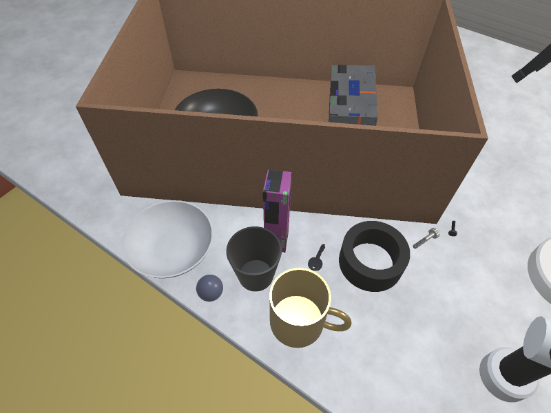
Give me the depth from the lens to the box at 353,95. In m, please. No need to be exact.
0.85 m
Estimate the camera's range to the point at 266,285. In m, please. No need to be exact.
0.66 m
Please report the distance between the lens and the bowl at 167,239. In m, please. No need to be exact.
0.72 m
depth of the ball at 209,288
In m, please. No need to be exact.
0.63 m
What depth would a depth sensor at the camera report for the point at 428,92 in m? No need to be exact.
0.84 m
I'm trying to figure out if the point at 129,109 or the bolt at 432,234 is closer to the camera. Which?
the point at 129,109
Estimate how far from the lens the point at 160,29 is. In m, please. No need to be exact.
0.89 m
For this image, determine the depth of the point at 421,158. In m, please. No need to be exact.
0.62 m
